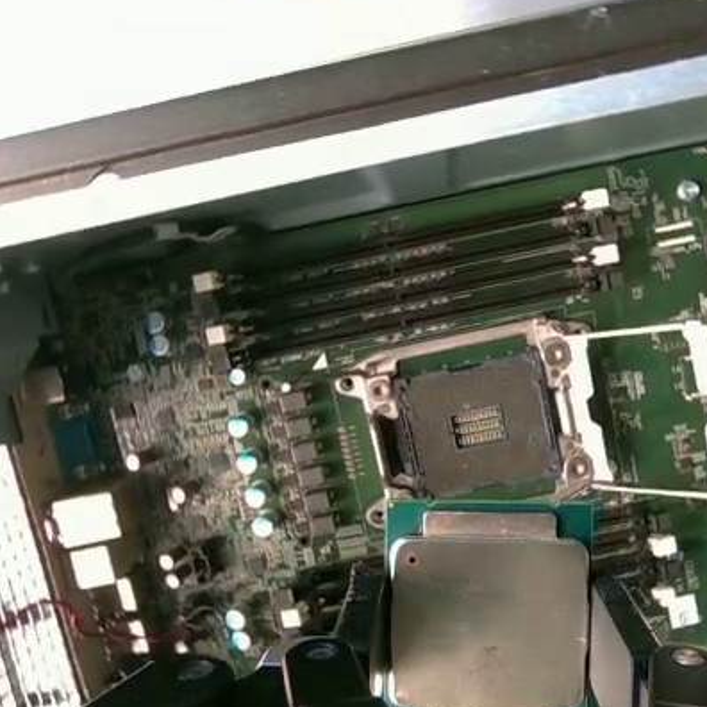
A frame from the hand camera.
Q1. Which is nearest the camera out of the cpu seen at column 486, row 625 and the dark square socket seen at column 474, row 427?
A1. the cpu

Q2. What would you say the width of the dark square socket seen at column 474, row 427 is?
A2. 61 mm

